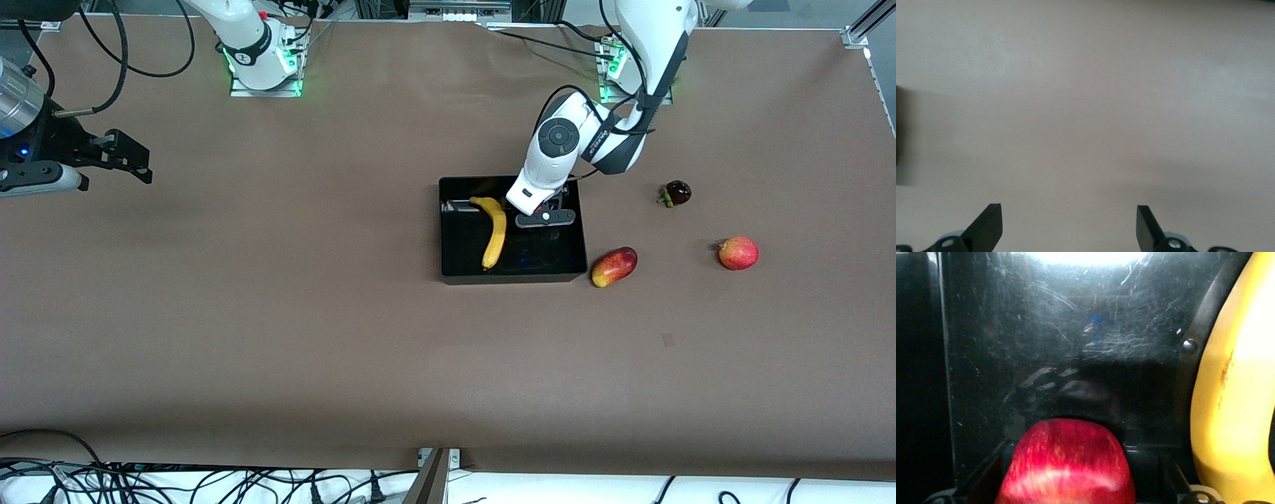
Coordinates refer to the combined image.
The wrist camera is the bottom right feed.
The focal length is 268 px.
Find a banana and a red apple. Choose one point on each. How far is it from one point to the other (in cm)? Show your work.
Banana: at (1248, 372), depth ≈ 12.6 cm
Red apple: at (1064, 461), depth ≈ 11.7 cm
Gap in the image plane ≈ 9.4 cm
Depth gap = 12.6 - 11.7 = 0.9 cm
Total distance = √(gap in the image plane² + depth gap²) = √(9.4² + 0.9²) = 9.4 cm
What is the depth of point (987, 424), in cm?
17.0
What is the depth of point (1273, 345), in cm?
12.3
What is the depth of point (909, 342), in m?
0.157
